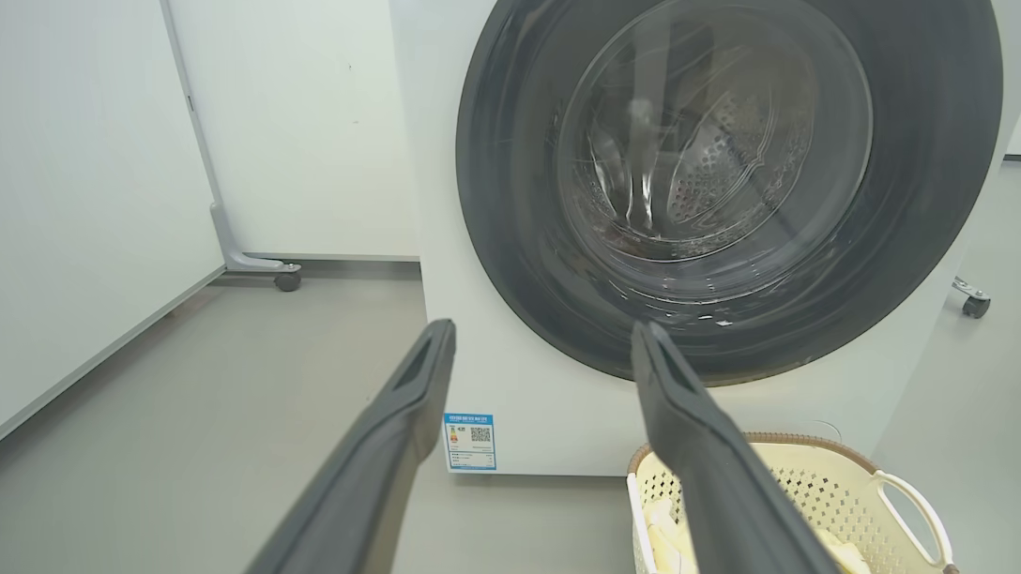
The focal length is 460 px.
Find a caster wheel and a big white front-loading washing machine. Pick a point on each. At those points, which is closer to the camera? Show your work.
Caster wheel: at (290, 279), depth: about 119.2 cm
Big white front-loading washing machine: at (703, 107), depth: about 45.4 cm
Depths: 45.4 < 119.2
Answer: big white front-loading washing machine
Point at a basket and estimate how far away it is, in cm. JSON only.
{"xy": [831, 482], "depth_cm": 54.4}
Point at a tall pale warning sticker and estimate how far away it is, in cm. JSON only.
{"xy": [469, 438], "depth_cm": 61.0}
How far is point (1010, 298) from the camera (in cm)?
117.1
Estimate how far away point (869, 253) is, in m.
0.453
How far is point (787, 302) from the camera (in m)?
0.483
